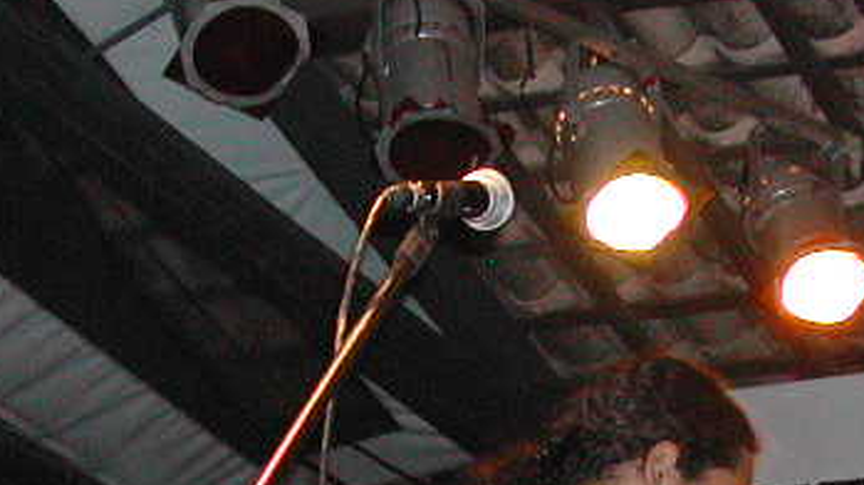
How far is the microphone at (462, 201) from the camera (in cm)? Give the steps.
Opposite edges: (418, 206), (511, 184)
Real span parallel to the image plane ≈ 7.7 cm
Apparent span = √((511 - 418)² + (206 - 184)²) = 96 px
Focal length ≈ 3070 px
Depth = focal length · real span / apparent span = 3070 · 7.7 / 96 = 246.2 cm
